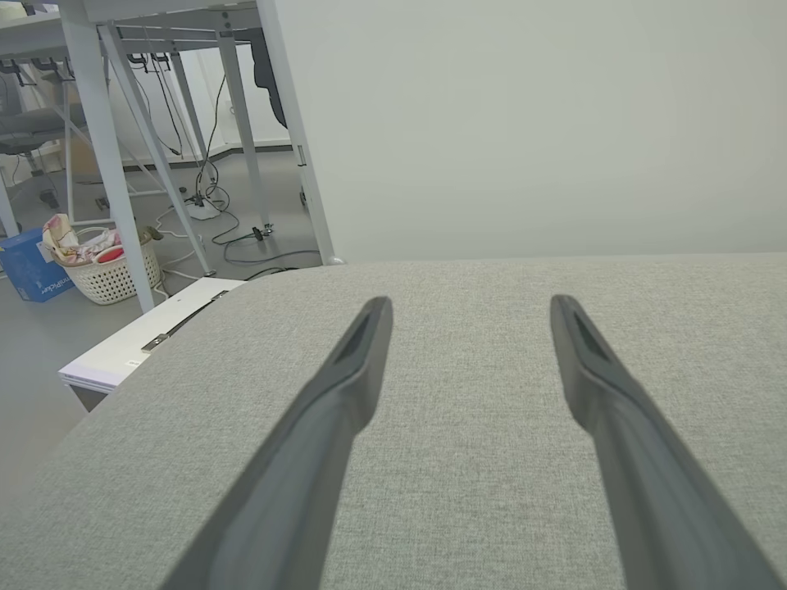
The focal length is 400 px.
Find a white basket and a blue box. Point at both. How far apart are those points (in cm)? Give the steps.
White basket: at (116, 274), depth ≈ 115.4 cm
Blue box: at (25, 274), depth ≈ 119.8 cm
Offset across the image ≈ 35.0 cm
Depth offset = 119.8 − 115.4 = 4.4 cm
Distance = √(offset across the image² + depth offset²) = √(35.0² + 4.4²) = 35.3 cm
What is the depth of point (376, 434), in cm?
25.9
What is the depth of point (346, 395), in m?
0.075
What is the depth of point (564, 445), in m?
0.240
